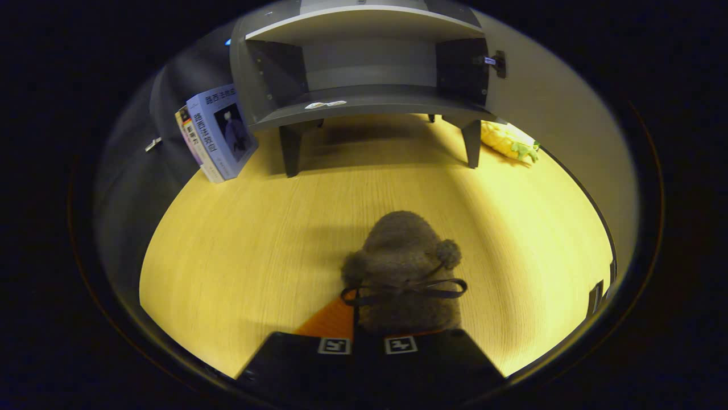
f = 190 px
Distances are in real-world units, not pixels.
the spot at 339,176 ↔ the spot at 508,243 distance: 0.273 m
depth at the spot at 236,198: 0.274 m
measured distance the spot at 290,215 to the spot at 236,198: 0.138 m
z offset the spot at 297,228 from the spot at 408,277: 0.111 m
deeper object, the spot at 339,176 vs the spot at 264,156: the spot at 264,156
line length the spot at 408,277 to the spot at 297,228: 0.164 m
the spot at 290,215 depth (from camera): 0.241 m
